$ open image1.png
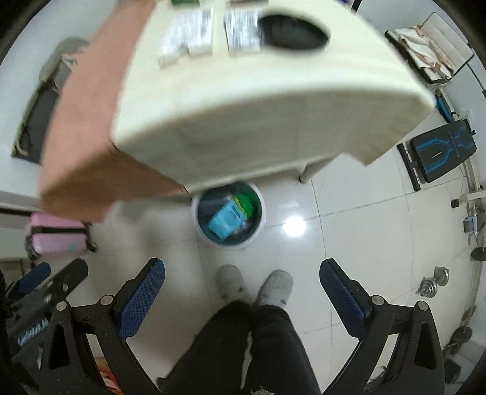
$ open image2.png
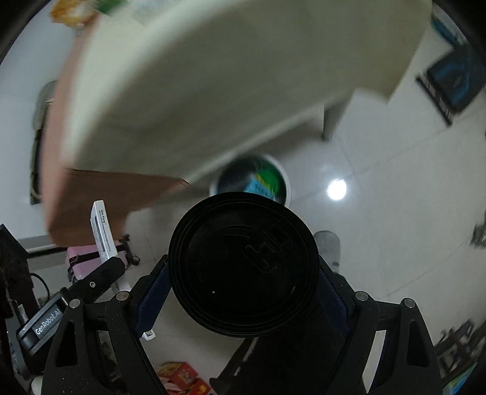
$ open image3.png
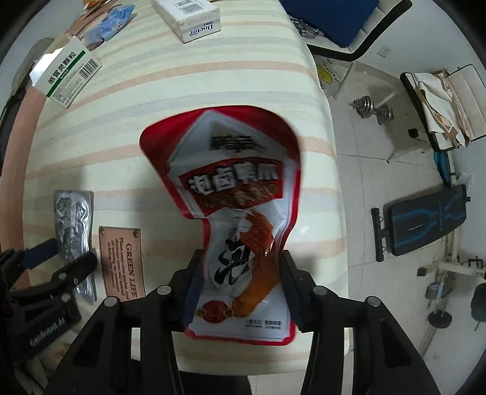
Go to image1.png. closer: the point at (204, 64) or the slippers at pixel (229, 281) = point at (204, 64)
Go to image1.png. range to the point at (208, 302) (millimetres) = 810
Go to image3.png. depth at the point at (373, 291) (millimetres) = 810
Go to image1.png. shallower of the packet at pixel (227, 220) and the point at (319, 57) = point at (319, 57)
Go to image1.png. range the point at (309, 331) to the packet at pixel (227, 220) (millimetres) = 701
